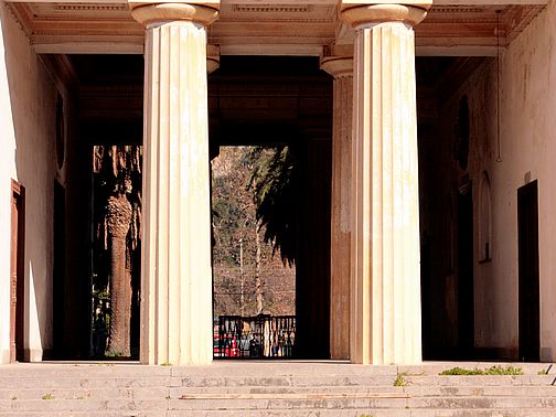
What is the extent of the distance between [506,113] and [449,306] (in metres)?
7.30

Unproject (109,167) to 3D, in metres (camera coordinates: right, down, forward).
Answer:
(-4.92, -1.21, 39.95)

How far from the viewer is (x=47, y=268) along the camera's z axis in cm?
2682

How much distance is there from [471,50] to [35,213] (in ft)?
28.9

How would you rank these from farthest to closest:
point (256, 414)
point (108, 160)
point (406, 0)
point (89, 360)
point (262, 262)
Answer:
point (262, 262) > point (108, 160) > point (89, 360) > point (406, 0) > point (256, 414)

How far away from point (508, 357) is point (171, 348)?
7.37m

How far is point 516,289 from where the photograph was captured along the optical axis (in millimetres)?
24564

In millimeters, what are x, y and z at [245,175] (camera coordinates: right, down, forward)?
(-1715, -1714, 71881)

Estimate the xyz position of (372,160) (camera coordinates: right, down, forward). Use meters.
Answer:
(1.50, -0.76, 21.52)

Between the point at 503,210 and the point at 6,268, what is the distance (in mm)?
9557

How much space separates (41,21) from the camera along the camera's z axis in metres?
24.6

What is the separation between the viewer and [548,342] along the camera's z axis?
22033 millimetres

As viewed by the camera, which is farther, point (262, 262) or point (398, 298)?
point (262, 262)

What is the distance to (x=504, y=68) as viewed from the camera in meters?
25.7

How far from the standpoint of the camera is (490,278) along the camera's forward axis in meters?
27.2

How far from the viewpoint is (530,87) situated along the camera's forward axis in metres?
23.7

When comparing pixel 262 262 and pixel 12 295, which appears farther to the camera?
pixel 262 262

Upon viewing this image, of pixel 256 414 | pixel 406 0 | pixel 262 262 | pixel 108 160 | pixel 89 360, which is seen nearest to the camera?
pixel 256 414

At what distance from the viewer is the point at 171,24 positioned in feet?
71.1

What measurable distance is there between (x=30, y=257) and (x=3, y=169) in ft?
10.1

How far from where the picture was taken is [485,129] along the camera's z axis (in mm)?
27357

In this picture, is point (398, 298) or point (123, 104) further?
point (123, 104)

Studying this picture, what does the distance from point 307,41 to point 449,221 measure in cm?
775
